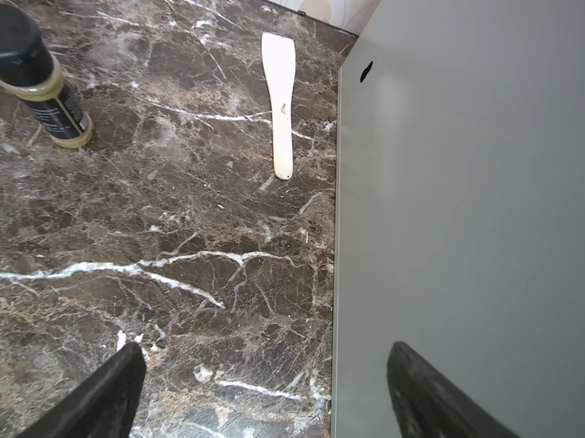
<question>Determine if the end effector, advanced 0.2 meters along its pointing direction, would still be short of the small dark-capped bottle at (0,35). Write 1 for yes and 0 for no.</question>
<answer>0</answer>
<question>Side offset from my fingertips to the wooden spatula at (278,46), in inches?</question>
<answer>Measured sideways from the fingers, the position of the wooden spatula at (278,46) is 1.0 inches to the right.</answer>
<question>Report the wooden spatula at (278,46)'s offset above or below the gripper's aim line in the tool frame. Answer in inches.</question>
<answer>For the arm to point straight at the wooden spatula at (278,46), its up/down shift in the tool frame is 5.4 inches up.</answer>
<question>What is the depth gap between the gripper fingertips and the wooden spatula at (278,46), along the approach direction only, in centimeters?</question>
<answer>Measured along the approach axis, the fingertips are short of the wooden spatula at (278,46) by 35.7 centimeters.</answer>
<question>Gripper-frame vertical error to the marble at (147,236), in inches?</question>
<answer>The up/down move of the end effector in its own frame that lines it up with the marble at (147,236) is 1.3 inches down.</answer>
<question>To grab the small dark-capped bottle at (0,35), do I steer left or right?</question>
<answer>Relative to my fingers, the small dark-capped bottle at (0,35) is on my left.</answer>
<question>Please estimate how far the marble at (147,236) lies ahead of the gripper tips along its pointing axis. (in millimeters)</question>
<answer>The along-axis distance from the fingertips to the marble at (147,236) works out to 149 millimeters.</answer>
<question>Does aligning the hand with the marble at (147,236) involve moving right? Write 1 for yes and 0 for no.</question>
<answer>0</answer>
